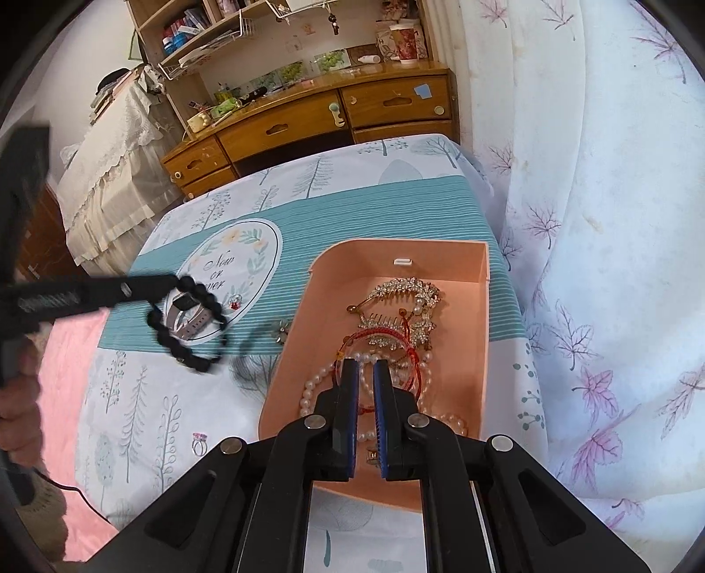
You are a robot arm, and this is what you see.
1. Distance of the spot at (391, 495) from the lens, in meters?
0.132 m
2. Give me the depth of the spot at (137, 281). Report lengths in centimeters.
11.0 cm
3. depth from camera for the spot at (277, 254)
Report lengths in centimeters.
30.2 cm
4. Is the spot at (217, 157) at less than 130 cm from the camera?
Yes
